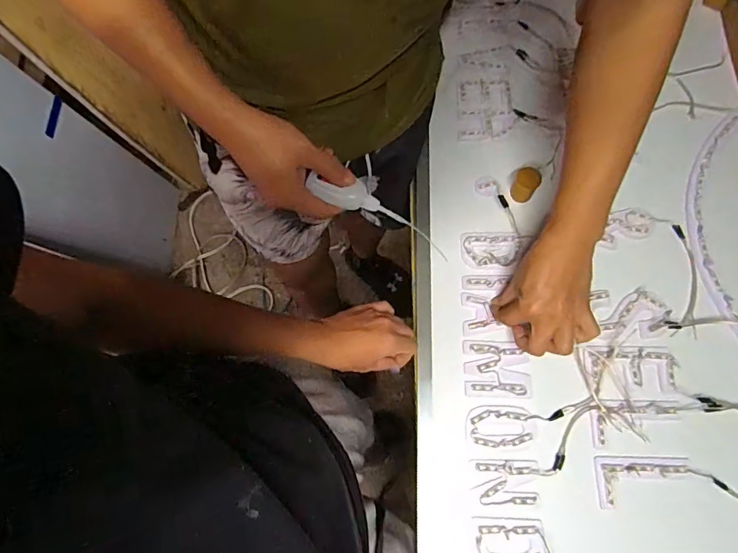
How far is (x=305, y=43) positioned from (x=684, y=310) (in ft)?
1.802

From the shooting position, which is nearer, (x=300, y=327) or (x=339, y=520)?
(x=339, y=520)

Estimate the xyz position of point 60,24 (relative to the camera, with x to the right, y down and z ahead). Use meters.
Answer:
(-0.483, -0.395, 0.723)

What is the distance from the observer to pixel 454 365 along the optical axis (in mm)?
588

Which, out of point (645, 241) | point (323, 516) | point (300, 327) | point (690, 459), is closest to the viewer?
point (323, 516)

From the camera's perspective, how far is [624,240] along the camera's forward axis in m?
0.621

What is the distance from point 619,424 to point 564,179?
0.992 feet

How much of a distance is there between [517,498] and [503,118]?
0.512m

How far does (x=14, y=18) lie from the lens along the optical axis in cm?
70.0

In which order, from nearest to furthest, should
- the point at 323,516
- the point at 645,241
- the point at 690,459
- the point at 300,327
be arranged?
the point at 323,516 < the point at 300,327 < the point at 690,459 < the point at 645,241

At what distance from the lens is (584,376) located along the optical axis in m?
0.572

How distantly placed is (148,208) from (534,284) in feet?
4.446

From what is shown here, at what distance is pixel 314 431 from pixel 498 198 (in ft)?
1.389

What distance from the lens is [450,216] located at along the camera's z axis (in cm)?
64.1

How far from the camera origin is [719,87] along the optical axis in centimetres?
67.8

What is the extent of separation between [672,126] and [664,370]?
1.149ft

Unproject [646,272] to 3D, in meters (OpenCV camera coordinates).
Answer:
(0.363, -0.005, 0.605)

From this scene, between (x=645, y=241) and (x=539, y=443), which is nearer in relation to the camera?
(x=539, y=443)

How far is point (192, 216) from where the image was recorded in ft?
5.083

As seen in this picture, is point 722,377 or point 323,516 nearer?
point 323,516

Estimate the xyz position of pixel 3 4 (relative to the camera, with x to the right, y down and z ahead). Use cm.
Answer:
(-54.1, -40.2, 68.1)

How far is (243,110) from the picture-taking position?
43.2 centimetres

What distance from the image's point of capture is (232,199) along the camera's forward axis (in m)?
0.665
